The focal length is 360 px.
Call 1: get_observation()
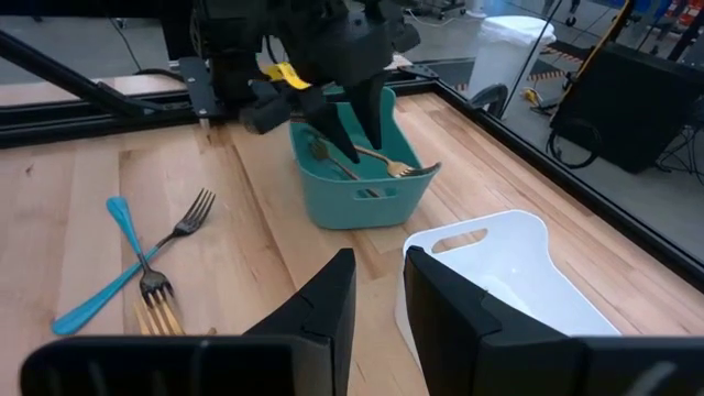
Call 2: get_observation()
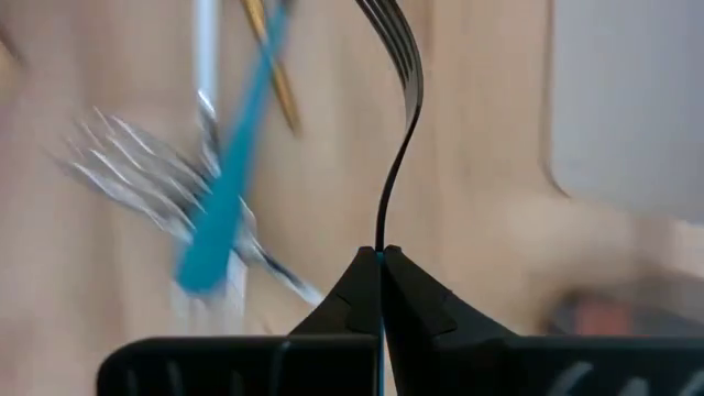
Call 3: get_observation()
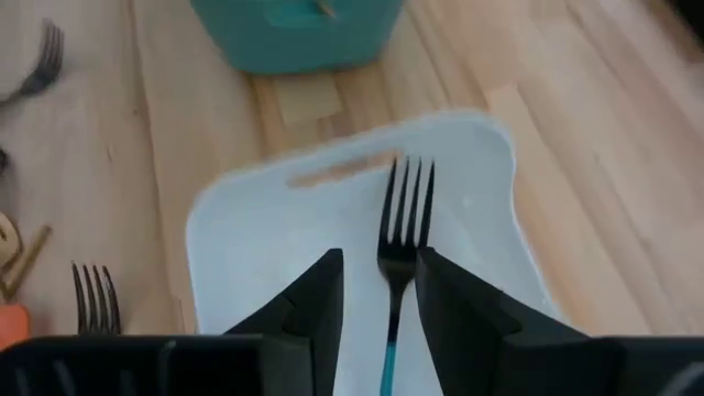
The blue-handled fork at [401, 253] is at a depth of 188 mm.
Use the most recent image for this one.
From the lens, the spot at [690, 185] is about 218 mm away.
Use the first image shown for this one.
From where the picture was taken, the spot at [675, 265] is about 389 mm away.
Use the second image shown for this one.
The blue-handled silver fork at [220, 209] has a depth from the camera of 143 mm.
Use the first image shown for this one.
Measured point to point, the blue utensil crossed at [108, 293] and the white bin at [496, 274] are 351 mm apart.
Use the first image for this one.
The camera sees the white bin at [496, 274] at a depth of 349 mm.
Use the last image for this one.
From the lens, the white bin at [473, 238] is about 211 mm away.
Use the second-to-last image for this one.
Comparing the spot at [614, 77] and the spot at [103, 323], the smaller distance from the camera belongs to the spot at [103, 323].
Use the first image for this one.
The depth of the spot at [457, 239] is 387 mm.
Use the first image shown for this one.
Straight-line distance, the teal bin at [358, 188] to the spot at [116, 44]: 2994 mm.
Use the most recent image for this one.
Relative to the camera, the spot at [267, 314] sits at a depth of 66 mm.
